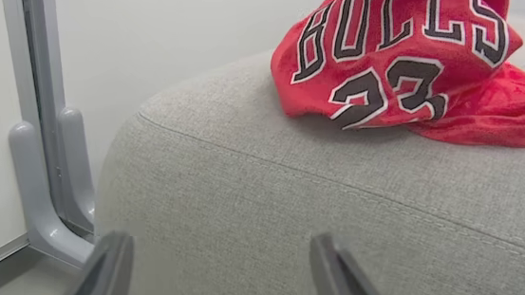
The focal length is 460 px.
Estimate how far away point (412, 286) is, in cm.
28.1
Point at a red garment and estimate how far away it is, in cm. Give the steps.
Location: (394, 56)
Edges: (299, 116), (514, 33)
Apparent span = √((514 - 299)² + (116 - 33)²) = 230 px
Physical span ≈ 14.5 cm
Depth = focal length · physical span / apparent span = 460 · 14.5 / 230 = 29.0 cm
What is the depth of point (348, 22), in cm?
32.2
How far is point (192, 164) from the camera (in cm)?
36.2
